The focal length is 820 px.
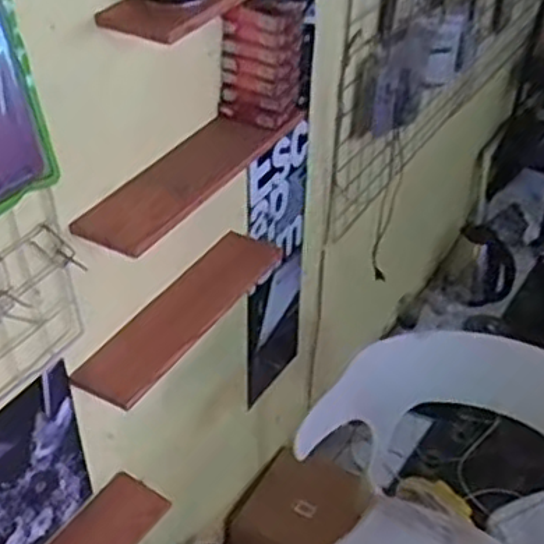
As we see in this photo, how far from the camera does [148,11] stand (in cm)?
90.6

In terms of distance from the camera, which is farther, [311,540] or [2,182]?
[311,540]

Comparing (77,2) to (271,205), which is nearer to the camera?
(77,2)

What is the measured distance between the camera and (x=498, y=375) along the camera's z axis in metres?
1.253

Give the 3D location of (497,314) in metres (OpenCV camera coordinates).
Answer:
(0.653, 0.134, 2.482)

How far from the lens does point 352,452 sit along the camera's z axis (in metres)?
1.909

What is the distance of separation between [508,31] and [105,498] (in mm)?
1552

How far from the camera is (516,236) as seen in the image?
2.635 meters

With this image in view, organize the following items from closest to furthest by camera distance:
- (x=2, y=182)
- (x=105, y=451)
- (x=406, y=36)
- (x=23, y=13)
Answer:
(x=2, y=182) < (x=23, y=13) < (x=105, y=451) < (x=406, y=36)

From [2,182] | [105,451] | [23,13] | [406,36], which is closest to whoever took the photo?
[2,182]

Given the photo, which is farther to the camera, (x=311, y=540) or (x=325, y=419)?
(x=311, y=540)

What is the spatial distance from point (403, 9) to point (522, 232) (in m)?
1.257

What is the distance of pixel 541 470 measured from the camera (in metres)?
2.050

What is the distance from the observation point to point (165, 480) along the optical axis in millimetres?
1610

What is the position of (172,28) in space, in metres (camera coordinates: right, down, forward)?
(-0.110, -0.257, 0.914)

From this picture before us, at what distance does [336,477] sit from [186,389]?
15.12 inches

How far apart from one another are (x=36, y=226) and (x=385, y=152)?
98.2cm

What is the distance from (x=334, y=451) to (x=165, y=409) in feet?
1.657

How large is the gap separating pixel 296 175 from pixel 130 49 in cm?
59.1

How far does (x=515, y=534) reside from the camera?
1.860 meters

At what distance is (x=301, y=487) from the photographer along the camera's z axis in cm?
172.1

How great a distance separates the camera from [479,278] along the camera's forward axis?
246.9cm

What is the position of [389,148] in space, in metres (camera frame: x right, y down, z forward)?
(0.232, -0.241, 1.732)
